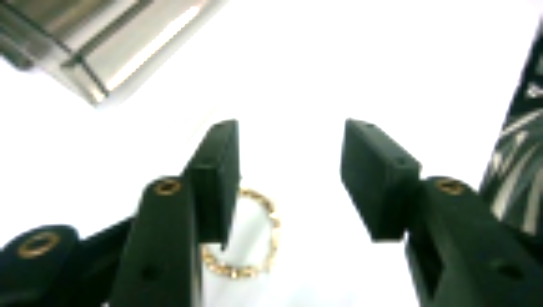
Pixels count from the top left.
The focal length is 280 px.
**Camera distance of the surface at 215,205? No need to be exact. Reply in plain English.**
Depth: 8 cm.

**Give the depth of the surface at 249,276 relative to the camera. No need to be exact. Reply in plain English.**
14 cm or so.

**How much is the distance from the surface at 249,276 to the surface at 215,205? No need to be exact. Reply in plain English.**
Roughly 7 cm in a straight line.

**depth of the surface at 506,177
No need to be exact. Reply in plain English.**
It's about 24 cm away.

